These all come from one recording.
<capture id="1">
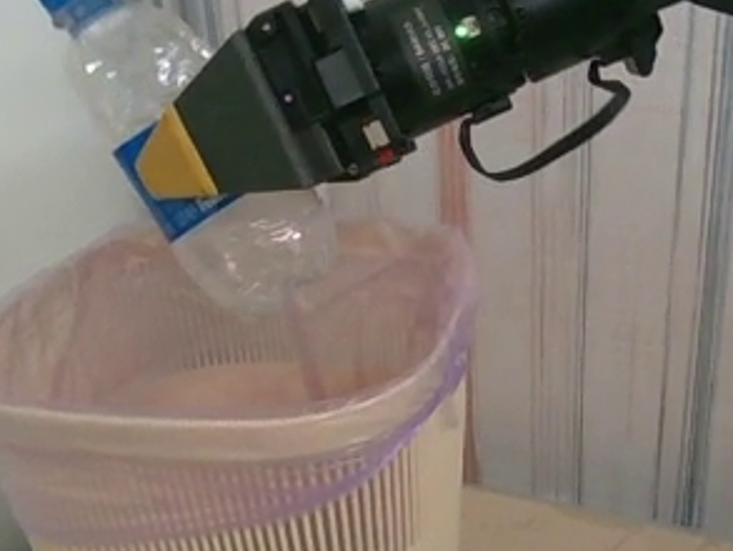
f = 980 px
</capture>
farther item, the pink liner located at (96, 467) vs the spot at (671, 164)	The spot at (671, 164).
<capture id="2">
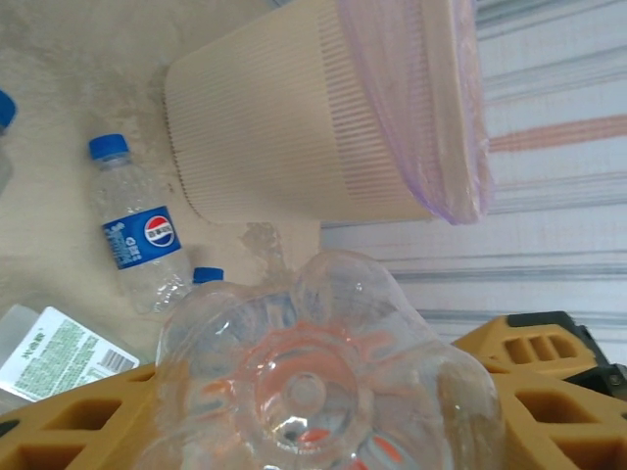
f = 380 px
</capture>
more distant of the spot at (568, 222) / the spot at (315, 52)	The spot at (568, 222).
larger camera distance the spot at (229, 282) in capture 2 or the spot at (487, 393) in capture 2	The spot at (229, 282) in capture 2.
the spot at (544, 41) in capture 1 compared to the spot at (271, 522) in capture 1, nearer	The spot at (544, 41) in capture 1.
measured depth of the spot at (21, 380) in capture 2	24 centimeters.
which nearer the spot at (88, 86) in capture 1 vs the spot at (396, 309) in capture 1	The spot at (88, 86) in capture 1.
